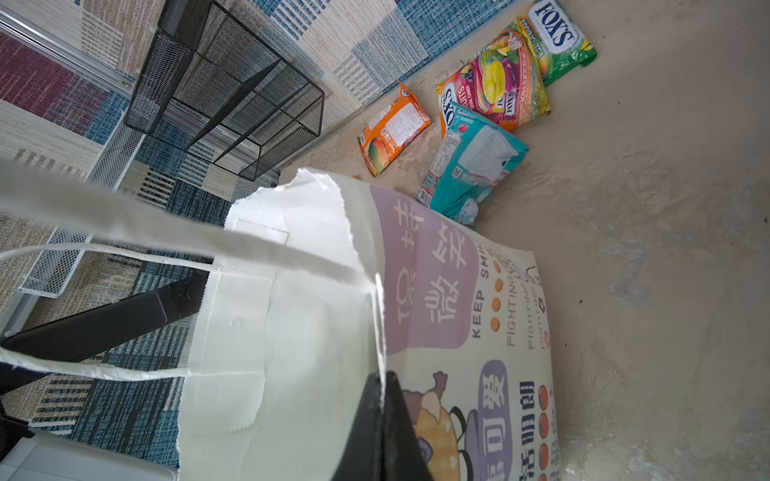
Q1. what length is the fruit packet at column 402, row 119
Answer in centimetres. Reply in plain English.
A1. The longest visible dimension of the fruit packet at column 402, row 119 is 14.3 centimeters.

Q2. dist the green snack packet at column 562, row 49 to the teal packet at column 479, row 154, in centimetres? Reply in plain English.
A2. The green snack packet at column 562, row 49 and the teal packet at column 479, row 154 are 15.9 centimeters apart.

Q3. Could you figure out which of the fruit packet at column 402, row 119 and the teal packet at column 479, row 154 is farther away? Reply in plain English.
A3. Comparing how far the fruit packet at column 402, row 119 and the teal packet at column 479, row 154 are from the camera, the farther is the fruit packet.

